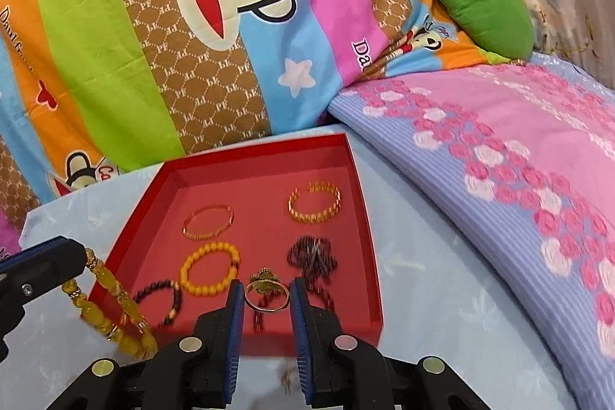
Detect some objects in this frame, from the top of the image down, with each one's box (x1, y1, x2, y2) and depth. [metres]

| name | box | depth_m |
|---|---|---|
| red box | [106, 134, 382, 356] | 0.369 |
| gold bracelet | [288, 182, 341, 224] | 0.290 |
| dark bead necklace | [287, 236, 338, 283] | 0.246 |
| gold bracelet | [179, 242, 240, 296] | 0.254 |

